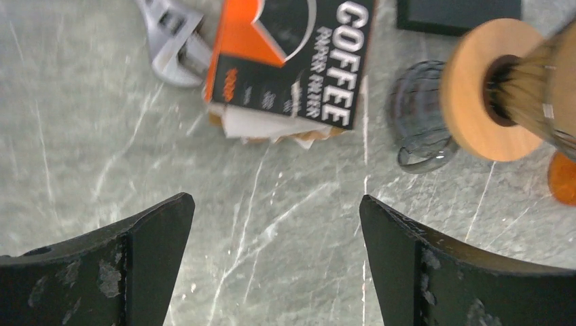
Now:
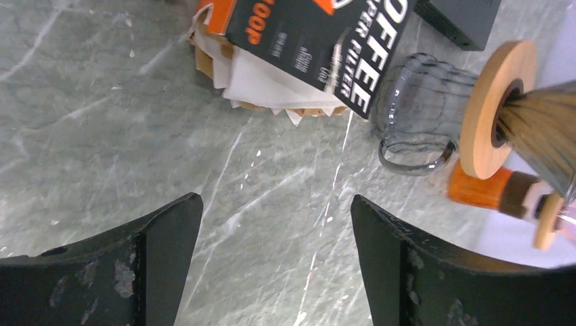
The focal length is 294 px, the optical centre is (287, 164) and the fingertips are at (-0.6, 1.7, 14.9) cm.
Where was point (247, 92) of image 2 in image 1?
[241, 129]
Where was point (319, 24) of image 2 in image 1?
[275, 75]
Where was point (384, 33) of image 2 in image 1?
[344, 62]
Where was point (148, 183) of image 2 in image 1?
[201, 203]
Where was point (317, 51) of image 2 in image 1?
[279, 91]
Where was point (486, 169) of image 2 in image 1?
[503, 150]
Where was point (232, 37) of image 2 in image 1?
[216, 100]
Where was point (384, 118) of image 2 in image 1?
[398, 127]
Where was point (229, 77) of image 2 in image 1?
[226, 123]
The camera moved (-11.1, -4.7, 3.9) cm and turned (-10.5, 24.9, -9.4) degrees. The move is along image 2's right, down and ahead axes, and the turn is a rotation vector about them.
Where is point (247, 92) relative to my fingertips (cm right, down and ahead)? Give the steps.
In image 1: (241, 129)
Lens distortion: small
With the camera's turn undone = (241, 129) rotated by (10.5, -24.9, 9.4) degrees = (98, 38)
Disparity in x = 98 − 247 = -149 px
Pixels from centre = 98 − 287 = -189 px
Depth = (focal length × move right − pixels from centre × move ahead) ÷ disparity = (294 × (-11.1) − (-189) × 3.9) ÷ (-149) = (-3263.4 − (-737.1)) ÷ (-149) = -2526.3 ÷ (-149) = 17.0 cm
Right of the camera = (x − centre x) × depth ÷ focal length = (247 − 287) × 17.0 ÷ 294 = -2.3 cm
Down from the camera = (y − centre y) × depth ÷ focal length = (92 − 164) × 17.0 ÷ 294 = -4.2 cm
Offset = (right, down, depth) − fingertips = (-2.3, -4.2, 17.0) − (-0.6, 1.7, 14.9) = (-1.7, -5.9, 2.1) cm
Between the fingers? no
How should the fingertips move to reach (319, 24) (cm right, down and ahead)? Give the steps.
In image 1: (275, 75)
Lens distortion: small
With the camera's turn undone = (275, 75) rotated by (10.5, -24.9, 9.4) degrees = (153, -16)
Disparity in x = 153 − 319 = -166 px
Pixels from centre = 153 − 287 = -134 px
Depth = (focal length × move right − pixels from centre × move ahead) ÷ disparity = (294 × (-11.1) − (-134) × 3.9) ÷ (-166) = (-3263.4 − (-522.6)) ÷ (-166) = -2740.8 ÷ (-166) = 16.5 cm
Right of the camera = (x − centre x) × depth ÷ focal length = (319 − 287) × 16.5 ÷ 294 = 1.8 cm
Down from the camera = (y − centre y) × depth ÷ focal length = (24 − 164) × 16.5 ÷ 294 = -7.9 cm
Offset = (right, down, depth) − fingertips = (1.8, -7.9, 16.5) − (-0.6, 1.7, 14.9) = (2.4, -9.6, 1.6) cm
Between the fingers? no
